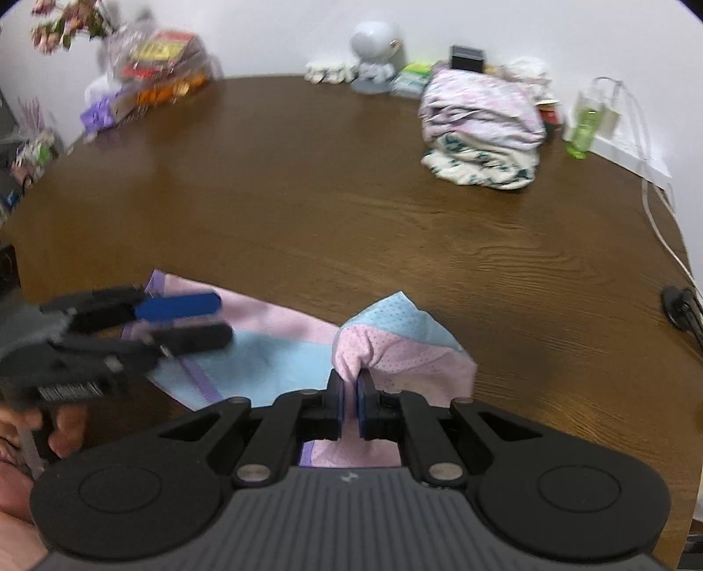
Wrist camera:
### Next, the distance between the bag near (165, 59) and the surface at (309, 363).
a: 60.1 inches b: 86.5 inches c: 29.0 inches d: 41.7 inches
c

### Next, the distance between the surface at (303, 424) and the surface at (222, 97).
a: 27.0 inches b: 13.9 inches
a

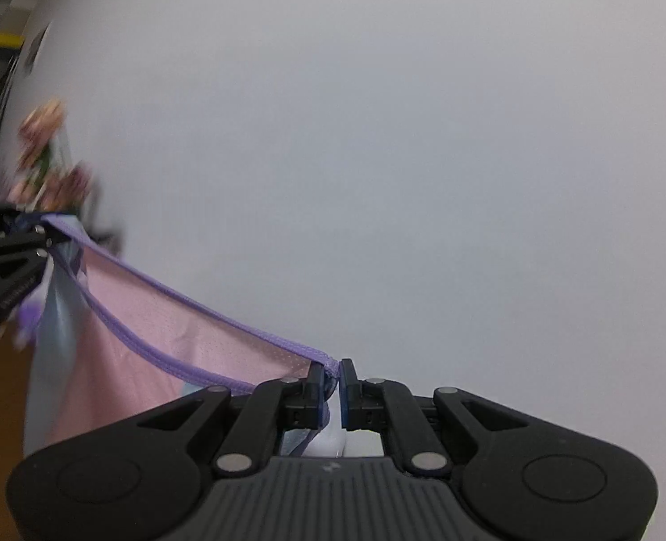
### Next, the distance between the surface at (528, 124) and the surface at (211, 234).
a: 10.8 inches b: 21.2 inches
b

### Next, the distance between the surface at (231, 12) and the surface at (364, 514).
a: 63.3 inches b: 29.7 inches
b

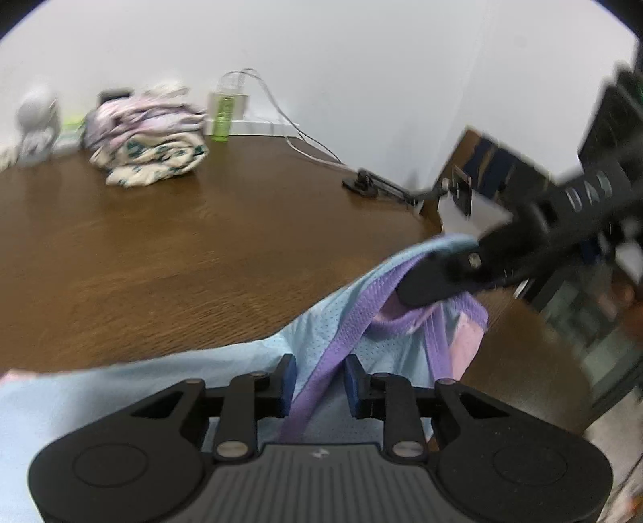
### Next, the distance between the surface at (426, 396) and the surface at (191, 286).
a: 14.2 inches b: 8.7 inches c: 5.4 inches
b

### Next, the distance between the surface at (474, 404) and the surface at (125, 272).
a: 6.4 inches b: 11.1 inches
b

